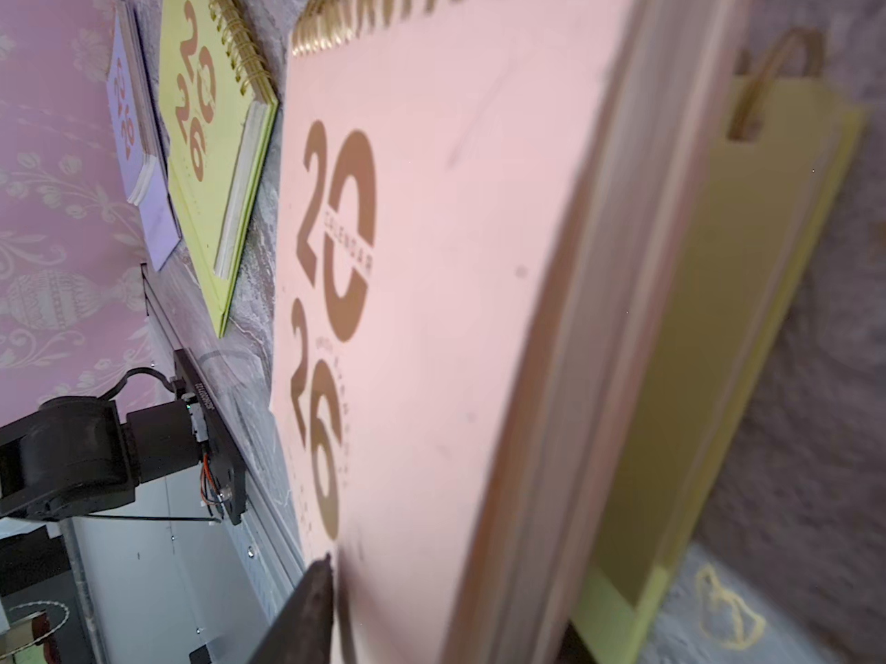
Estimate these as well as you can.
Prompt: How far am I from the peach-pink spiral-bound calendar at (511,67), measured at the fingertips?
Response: Looks like 0.089 meters.

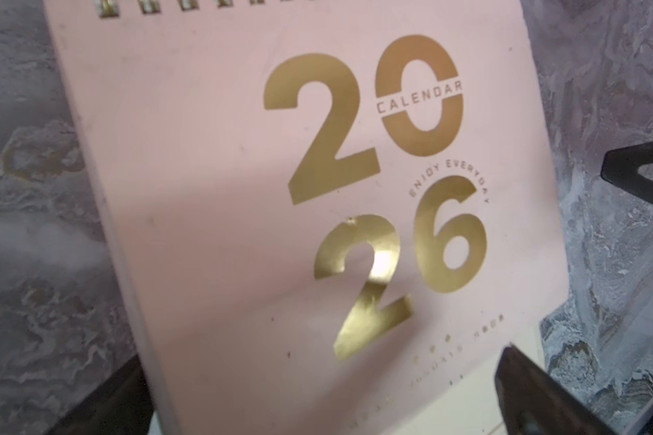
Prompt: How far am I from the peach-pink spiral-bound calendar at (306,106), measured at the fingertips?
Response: Looks like 0.066 meters.

